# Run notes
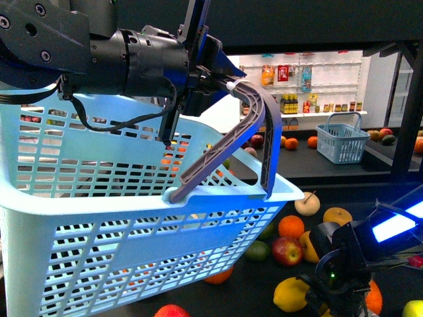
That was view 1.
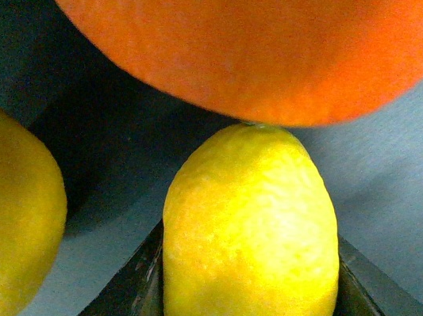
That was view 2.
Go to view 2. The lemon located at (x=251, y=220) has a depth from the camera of 6.7 cm.
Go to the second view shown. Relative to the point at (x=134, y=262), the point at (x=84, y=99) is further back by 6.2 cm.
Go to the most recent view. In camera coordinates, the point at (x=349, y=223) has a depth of 12.9 cm.
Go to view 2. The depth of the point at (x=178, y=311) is 7.3 cm.
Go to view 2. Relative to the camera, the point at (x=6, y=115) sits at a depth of 10.5 cm.
